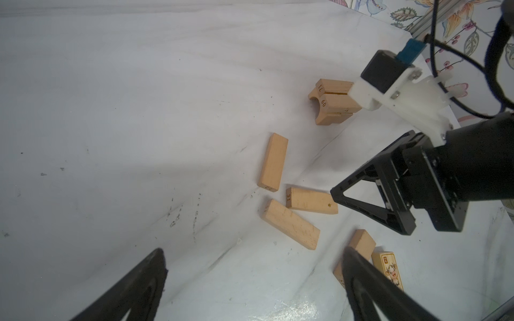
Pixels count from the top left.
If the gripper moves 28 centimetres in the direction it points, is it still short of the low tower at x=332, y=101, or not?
No.
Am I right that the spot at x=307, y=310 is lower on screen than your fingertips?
Yes.
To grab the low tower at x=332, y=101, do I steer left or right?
Right.
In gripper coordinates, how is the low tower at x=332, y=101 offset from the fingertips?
Right by 12.4 centimetres / up by 3.3 centimetres / forward by 22.2 centimetres.
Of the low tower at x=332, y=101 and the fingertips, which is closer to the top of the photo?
The low tower at x=332, y=101.
